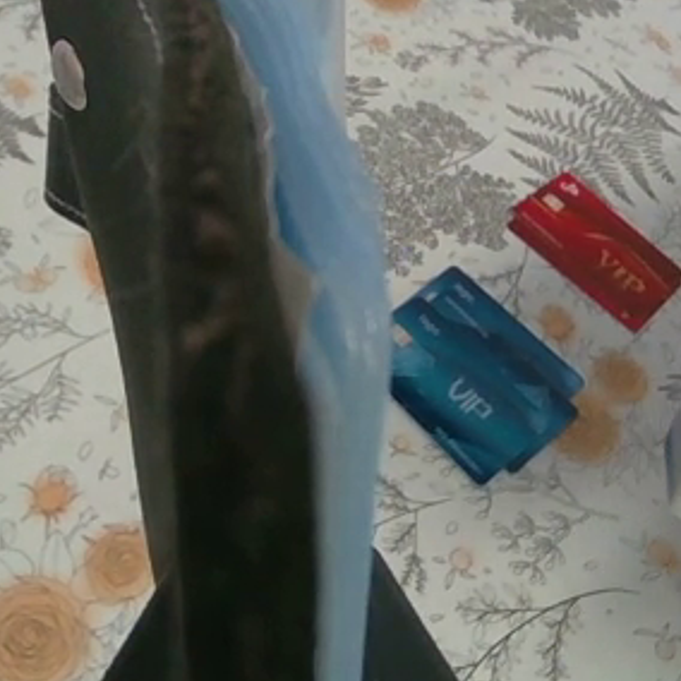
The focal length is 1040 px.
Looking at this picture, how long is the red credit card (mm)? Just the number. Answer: 87
